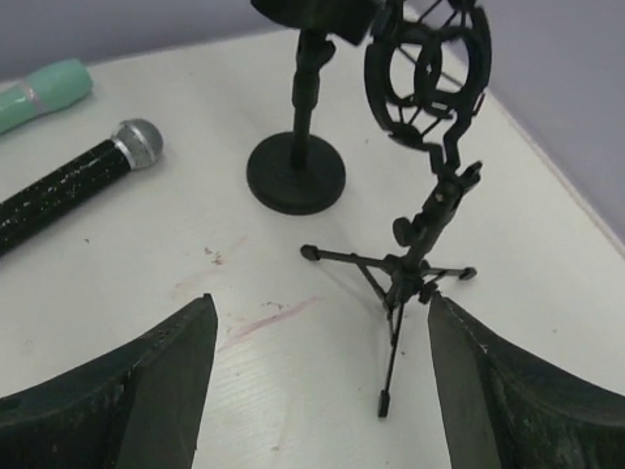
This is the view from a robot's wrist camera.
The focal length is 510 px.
If a crop mistakenly cut the part of the tripod stand at (411, 274) out of the photo, which half was removed, right or left?
Right.
For a narrow frame that holds only half the photo, right or left, which half should go in so the part of the tripod stand at (411, 274) is included?
Right.
